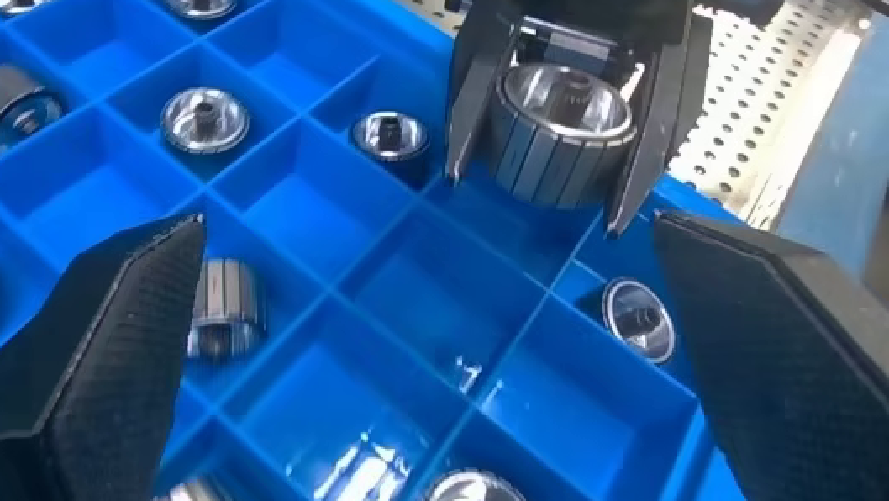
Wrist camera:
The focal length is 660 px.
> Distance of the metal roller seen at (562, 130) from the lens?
Along the camera's viewing axis, the metal roller seen at (562, 130) is 0.165 m out.
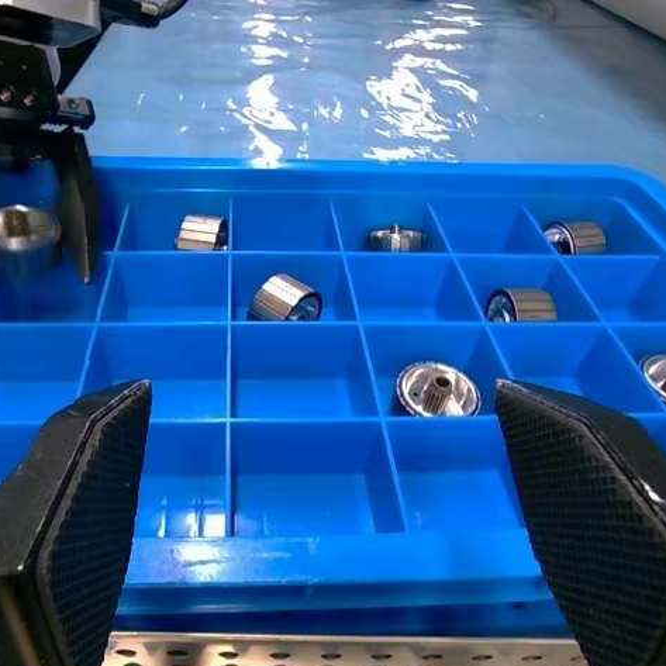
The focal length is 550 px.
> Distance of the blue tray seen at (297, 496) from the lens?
Along the camera's viewing axis, the blue tray seen at (297, 496) is 0.207 m out.
